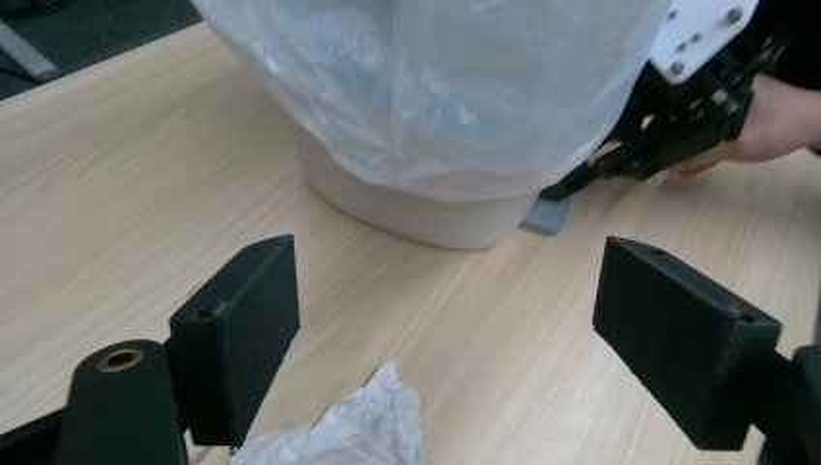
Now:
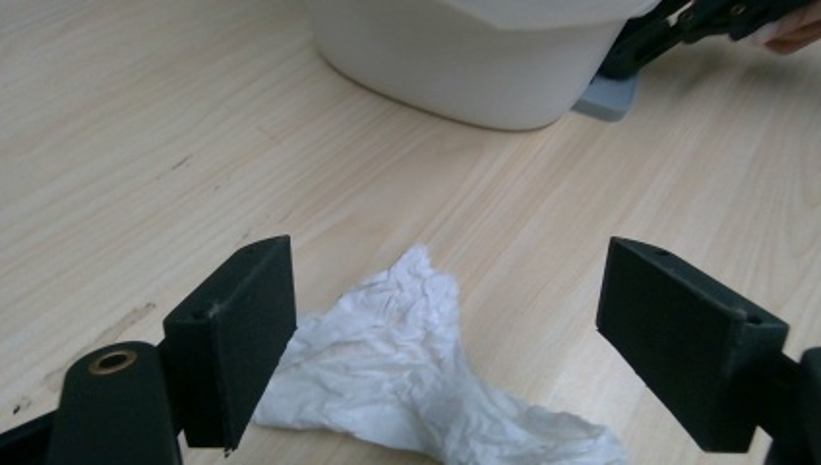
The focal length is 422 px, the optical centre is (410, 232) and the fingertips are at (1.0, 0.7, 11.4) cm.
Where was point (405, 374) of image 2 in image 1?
out of view
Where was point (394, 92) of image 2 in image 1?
[369, 217]
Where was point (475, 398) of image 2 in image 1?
out of view
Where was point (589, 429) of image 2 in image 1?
out of view
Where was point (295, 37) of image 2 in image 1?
[285, 165]
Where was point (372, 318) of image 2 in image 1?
[352, 428]
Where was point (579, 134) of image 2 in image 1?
[524, 249]
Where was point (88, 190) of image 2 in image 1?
[116, 319]
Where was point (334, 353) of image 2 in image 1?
[321, 459]
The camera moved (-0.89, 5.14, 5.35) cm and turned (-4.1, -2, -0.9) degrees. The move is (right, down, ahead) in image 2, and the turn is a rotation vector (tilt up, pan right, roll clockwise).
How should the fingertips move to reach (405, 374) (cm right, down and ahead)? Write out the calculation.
In image 1: out of view, so can't triangulate
Depth by eye: about 16.7 cm
Right of the camera = (x - centre x) * depth / focal length = (405 - 410) * 16.7 / 422 = -0.2 cm
Down from the camera = (y - centre y) * depth / focal length = (374 - 232) * 16.7 / 422 = 5.6 cm
Offset = (right, down, depth) - fingertips = (-0.2, 5.6, 16.7) - (1.0, 0.7, 11.4) = (-1.2, 4.9, 5.3) cm
Between the fingers? no
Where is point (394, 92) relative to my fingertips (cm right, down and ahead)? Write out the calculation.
In image 1: (369, 217)
Lens distortion: small
With the camera's turn undone = (369, 217) rotated by (4.1, 2, 0.9) degrees = (384, 186)
Disparity in y = 186 - 92 = 94 px
Pixels from centre = 186 - 232 = -46 px
Depth = (focal length * move down - pixels from centre * move ahead) / disparity = (422 * 5.14 - (-46) * 5.35) / 94 = (2169.08 - (-246.1)) / 94 = 2415.18 / 94 = 25.7 cm
Right of the camera = (x - centre x) * depth / focal length = (394 - 410) * 25.7 / 422 = -1.0 cm
Down from the camera = (y - centre y) * depth / focal length = (92 - 232) * 25.7 / 422 = -8.5 cm
Offset = (right, down, depth) - fingertips = (-1.0, -8.5, 25.7) - (1.0, 0.7, 11.4) = (-2.0, -9.2, 14.3) cm
Between the fingers? no
